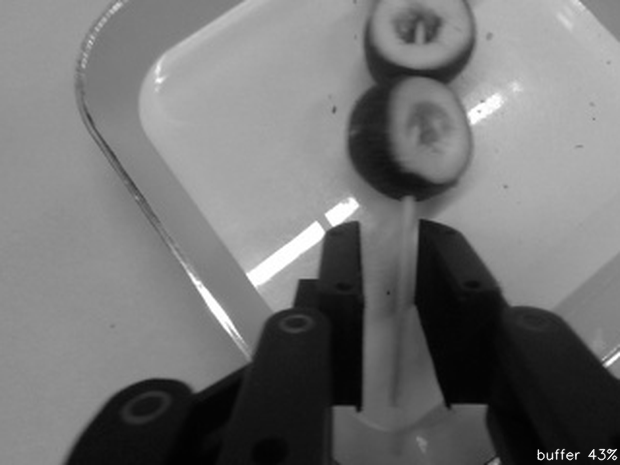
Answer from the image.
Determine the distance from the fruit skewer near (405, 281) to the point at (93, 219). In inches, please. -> 3.6 inches
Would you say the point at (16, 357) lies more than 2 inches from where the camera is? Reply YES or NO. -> YES.
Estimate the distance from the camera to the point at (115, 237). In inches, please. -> About 4.9 inches.
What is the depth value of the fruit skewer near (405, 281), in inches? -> Its depth is about 4.4 inches.
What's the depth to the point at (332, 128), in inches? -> Roughly 4.9 inches.
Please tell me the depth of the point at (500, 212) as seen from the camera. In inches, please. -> I'd say 4.6 inches.
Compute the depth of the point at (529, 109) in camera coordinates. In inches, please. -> The point at (529, 109) sits about 4.8 inches away.
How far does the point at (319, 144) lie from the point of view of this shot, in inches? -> 4.9 inches, roughly.
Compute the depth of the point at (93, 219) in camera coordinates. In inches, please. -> Looks like 5.0 inches.
